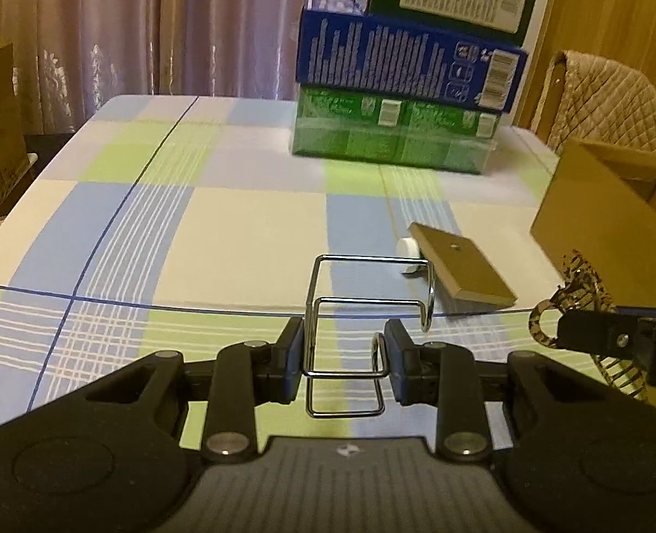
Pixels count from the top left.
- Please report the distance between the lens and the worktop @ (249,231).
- 38.3 cm.
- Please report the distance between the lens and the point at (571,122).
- 63.9 cm.
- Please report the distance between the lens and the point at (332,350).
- 29.6 cm.
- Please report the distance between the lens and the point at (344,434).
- 24.4 cm.
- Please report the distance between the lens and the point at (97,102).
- 132.6 cm.
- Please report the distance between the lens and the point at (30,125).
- 131.5 cm.
